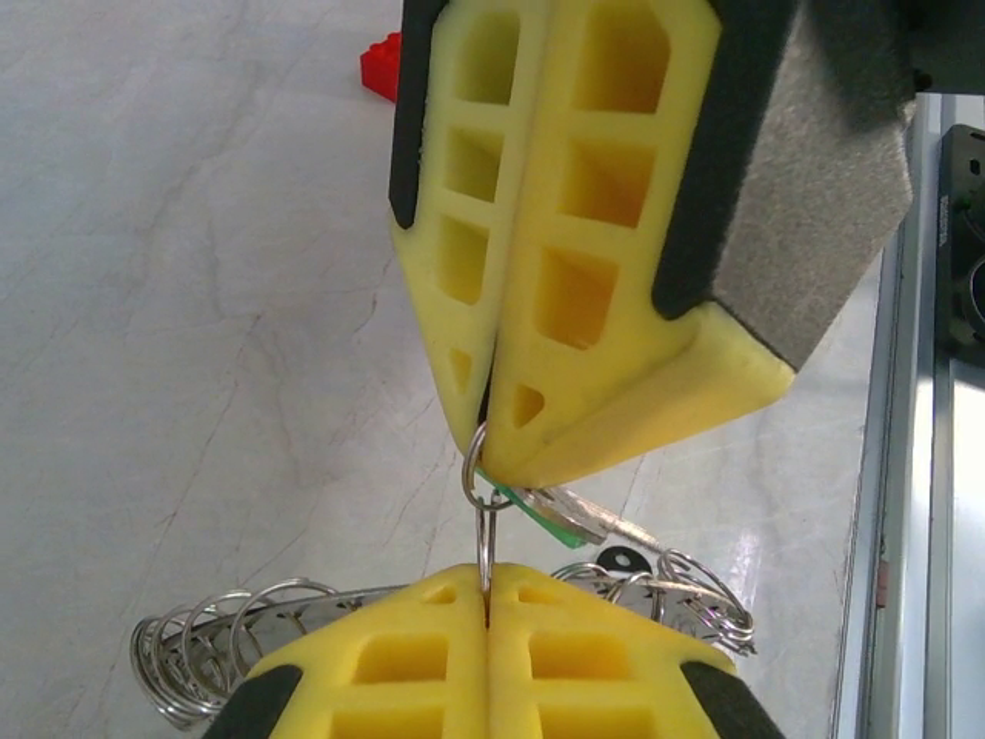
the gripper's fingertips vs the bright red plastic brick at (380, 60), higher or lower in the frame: lower
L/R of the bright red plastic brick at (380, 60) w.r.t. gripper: left
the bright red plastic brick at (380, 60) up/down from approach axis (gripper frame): up: 8 cm
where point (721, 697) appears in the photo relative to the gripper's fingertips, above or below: below
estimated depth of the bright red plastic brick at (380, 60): 36 cm
